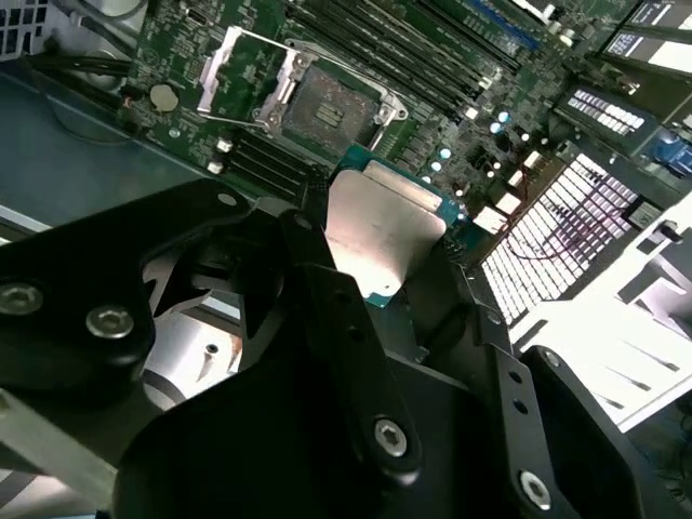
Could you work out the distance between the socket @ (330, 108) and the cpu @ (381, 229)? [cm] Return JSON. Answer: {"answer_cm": 20.4}
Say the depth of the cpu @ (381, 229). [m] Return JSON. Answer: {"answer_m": 0.147}
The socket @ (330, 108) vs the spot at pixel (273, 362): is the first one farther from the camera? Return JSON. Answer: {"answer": true}
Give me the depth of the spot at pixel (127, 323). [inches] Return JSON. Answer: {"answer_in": 2.5}
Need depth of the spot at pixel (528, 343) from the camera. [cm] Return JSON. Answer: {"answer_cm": 26.7}
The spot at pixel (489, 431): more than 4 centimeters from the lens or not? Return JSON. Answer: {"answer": true}
